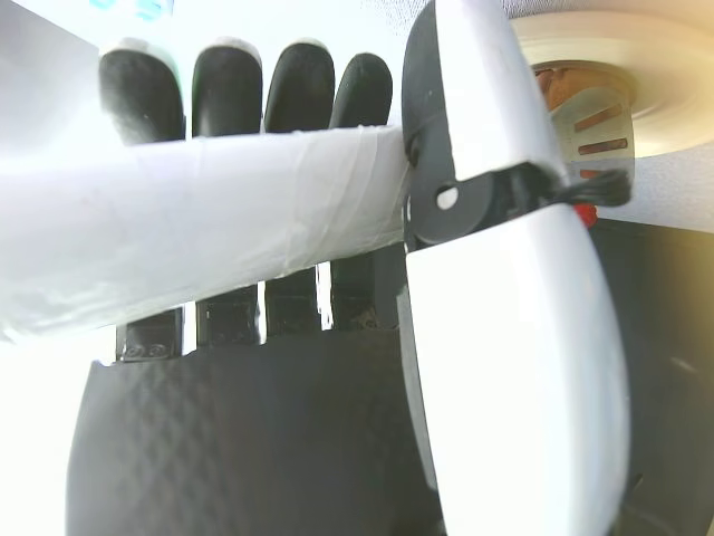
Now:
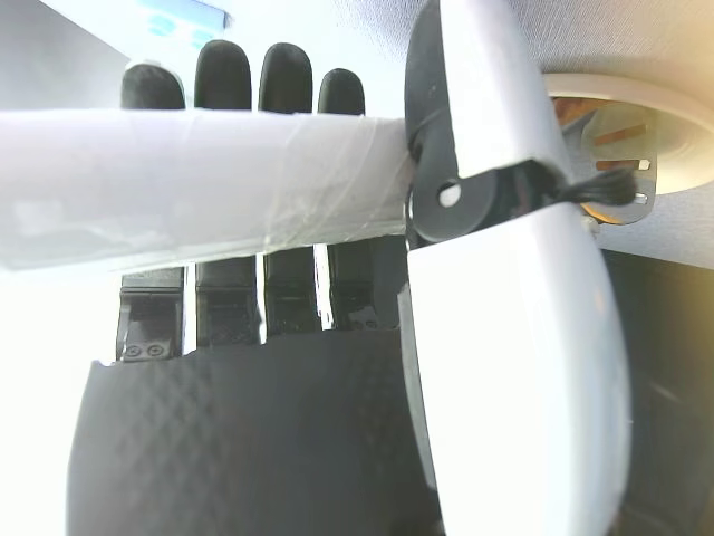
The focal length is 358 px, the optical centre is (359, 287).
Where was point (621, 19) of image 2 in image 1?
out of view
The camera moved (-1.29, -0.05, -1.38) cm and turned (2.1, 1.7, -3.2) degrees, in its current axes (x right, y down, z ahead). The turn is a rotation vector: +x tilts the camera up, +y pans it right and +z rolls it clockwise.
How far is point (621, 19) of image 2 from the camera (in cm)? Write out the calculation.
In image 1: out of view, so can't triangulate
Depth by eye: about 9.7 cm
